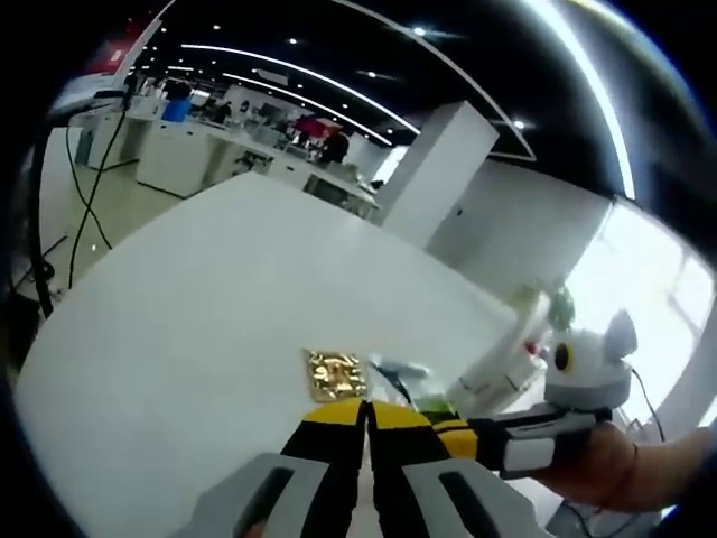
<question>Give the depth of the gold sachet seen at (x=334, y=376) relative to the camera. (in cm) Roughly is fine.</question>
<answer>Estimated at 23 cm.</answer>
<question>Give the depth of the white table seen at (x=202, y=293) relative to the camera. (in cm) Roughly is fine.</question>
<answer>Estimated at 21 cm.</answer>
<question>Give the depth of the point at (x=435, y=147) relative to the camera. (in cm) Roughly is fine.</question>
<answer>Estimated at 224 cm.</answer>
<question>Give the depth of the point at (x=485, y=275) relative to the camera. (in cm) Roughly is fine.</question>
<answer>Estimated at 263 cm.</answer>
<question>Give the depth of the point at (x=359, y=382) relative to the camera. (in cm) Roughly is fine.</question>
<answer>Estimated at 24 cm.</answer>
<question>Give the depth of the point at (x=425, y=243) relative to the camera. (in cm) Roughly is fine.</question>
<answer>Estimated at 294 cm.</answer>
